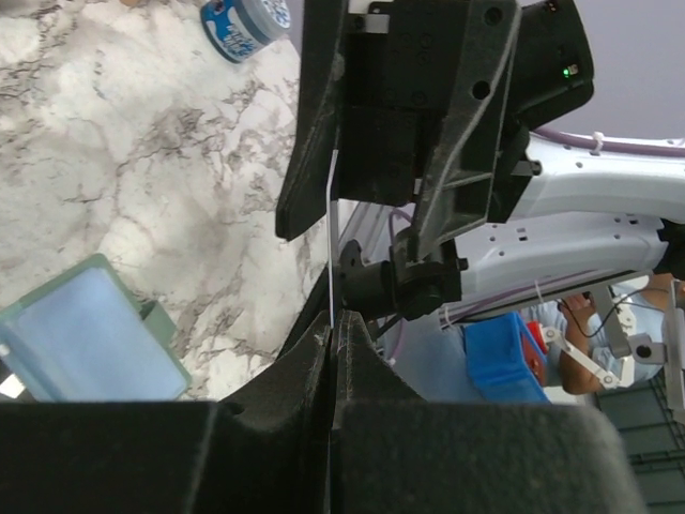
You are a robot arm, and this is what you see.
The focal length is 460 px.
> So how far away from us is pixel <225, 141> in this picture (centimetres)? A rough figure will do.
45 centimetres.
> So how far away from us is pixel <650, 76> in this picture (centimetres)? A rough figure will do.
61 centimetres.
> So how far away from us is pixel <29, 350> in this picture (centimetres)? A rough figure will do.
23 centimetres.
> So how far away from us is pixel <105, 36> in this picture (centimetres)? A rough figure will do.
36 centimetres.
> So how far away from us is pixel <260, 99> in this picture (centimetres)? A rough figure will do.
54 centimetres.
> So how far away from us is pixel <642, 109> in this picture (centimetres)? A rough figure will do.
63 centimetres.
